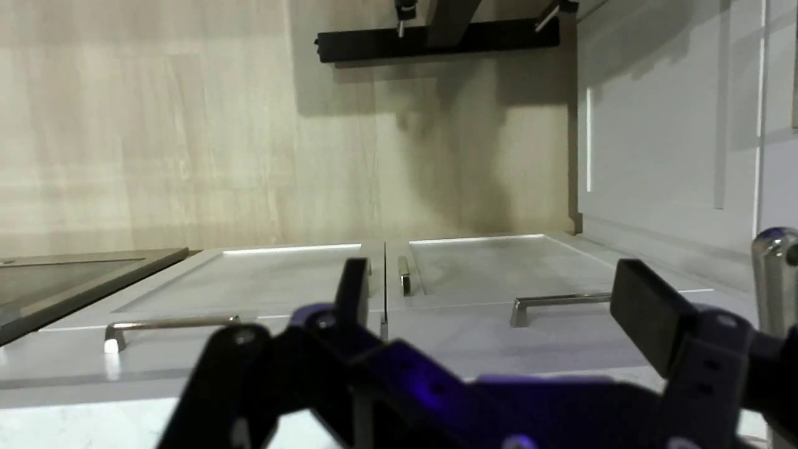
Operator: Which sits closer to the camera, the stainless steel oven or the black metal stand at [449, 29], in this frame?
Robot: Of the stainless steel oven and the black metal stand at [449, 29], the camera is closer to the stainless steel oven.
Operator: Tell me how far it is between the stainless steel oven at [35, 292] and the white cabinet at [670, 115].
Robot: The distance separating the stainless steel oven at [35, 292] and the white cabinet at [670, 115] is roughly 116.1 centimetres.
